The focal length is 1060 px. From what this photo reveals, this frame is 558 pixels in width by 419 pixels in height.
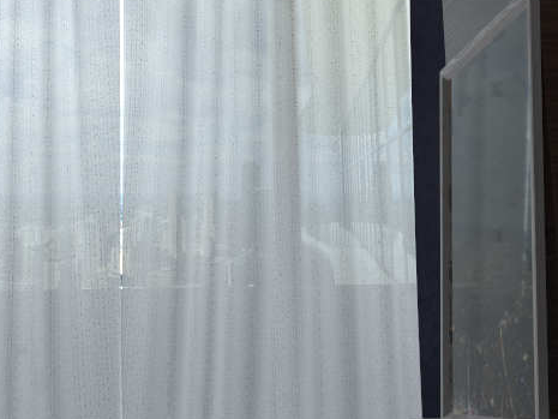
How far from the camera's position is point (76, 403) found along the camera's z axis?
122 inches

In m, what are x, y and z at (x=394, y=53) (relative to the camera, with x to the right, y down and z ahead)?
(0.37, -0.51, 3.41)

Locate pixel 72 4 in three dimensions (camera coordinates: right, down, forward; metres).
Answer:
(-0.63, -0.63, 3.25)

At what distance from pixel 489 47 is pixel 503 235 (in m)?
0.35

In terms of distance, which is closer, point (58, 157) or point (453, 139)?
point (453, 139)

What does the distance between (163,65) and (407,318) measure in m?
1.10

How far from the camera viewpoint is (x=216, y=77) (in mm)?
3285

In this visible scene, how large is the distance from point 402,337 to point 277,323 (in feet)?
1.30

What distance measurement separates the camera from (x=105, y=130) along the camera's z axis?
3228 millimetres

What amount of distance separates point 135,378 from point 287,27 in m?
1.18

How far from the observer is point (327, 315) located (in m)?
3.25

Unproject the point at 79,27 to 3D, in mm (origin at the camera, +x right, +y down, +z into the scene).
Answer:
(-607, -558, 3241)

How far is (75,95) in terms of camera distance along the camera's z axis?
10.6 ft

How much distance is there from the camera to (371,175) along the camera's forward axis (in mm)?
3330

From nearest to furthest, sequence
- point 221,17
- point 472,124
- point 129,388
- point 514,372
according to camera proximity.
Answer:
point 514,372
point 472,124
point 129,388
point 221,17

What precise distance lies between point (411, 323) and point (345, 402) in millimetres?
329

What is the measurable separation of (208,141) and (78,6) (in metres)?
0.57

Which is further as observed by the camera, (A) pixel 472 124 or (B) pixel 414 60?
(B) pixel 414 60

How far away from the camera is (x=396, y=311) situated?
329 centimetres

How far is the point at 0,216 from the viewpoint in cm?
317

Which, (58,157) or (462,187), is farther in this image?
(58,157)

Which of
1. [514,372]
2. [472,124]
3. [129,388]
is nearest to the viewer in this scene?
[514,372]

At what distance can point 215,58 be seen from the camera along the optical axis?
3.30m
